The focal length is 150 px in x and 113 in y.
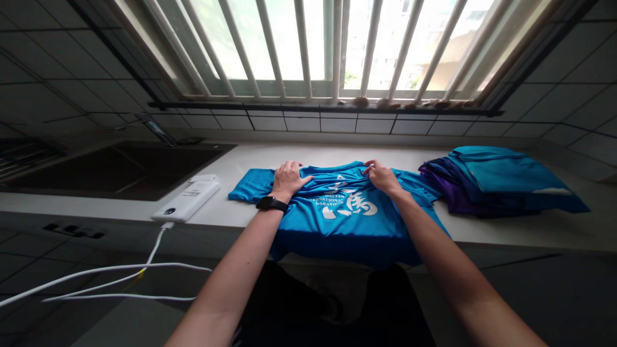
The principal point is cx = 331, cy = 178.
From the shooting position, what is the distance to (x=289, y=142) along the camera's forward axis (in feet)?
2.435

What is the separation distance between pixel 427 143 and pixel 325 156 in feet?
1.522

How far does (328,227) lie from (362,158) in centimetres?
41.1

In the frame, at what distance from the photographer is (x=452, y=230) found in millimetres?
326

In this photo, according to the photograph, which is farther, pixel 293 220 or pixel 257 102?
pixel 257 102

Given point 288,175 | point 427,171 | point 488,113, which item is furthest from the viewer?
point 488,113

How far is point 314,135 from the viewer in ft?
2.249

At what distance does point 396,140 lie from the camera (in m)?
0.676

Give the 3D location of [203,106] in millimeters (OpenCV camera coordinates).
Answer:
(-509, -378, 603)

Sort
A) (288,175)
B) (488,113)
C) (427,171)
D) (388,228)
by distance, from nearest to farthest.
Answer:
1. (388,228)
2. (288,175)
3. (427,171)
4. (488,113)

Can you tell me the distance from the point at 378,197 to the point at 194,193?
47.2 centimetres

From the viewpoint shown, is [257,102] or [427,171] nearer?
[427,171]

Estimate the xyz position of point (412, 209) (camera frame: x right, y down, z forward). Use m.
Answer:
(0.167, 0.086, 0.315)

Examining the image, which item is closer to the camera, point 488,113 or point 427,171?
point 427,171

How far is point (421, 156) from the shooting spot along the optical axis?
2.047 feet

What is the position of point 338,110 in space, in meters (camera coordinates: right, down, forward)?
(0.027, -0.344, 0.578)

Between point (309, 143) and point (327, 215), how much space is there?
0.517 metres

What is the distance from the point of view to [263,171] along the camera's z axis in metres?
0.511

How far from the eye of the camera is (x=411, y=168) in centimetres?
55.0

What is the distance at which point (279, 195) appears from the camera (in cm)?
35.1

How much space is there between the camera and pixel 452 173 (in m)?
0.403

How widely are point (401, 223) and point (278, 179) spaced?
1.049ft

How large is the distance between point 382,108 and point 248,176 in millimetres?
567
